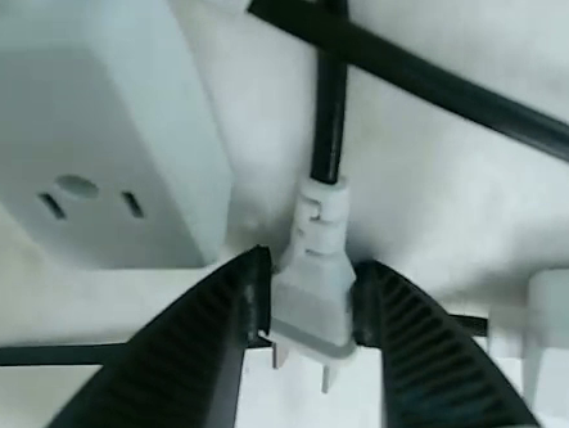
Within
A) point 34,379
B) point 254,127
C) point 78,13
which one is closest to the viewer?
point 78,13

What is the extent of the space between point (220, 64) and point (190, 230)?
30 mm

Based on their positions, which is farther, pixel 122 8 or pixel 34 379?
pixel 34 379

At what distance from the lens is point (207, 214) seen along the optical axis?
4.35 inches

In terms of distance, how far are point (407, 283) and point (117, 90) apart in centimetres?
6.7

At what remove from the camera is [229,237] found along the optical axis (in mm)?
133

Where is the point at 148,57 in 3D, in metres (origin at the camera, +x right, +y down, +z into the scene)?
(-0.020, -0.023, 0.086)

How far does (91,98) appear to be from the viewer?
83 mm

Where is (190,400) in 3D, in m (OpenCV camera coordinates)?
(-0.014, 0.029, 0.092)

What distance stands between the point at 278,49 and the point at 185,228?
35mm

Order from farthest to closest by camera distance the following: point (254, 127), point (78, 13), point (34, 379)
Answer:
point (34, 379), point (254, 127), point (78, 13)

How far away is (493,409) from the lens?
8.6 centimetres

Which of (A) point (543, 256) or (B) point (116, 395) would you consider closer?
(B) point (116, 395)

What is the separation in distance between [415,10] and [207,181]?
4.8 centimetres

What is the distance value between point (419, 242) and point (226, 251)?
0.146 feet

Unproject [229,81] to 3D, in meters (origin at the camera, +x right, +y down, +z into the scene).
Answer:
(-0.010, -0.024, 0.104)

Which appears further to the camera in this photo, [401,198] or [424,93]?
[401,198]

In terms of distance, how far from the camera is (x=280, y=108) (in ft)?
0.347

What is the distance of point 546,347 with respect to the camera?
113 mm

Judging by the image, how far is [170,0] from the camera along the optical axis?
0.095 metres

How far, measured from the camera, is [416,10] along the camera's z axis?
88 mm

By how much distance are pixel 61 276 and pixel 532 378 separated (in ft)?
0.370

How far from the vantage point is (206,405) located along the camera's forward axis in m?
0.091
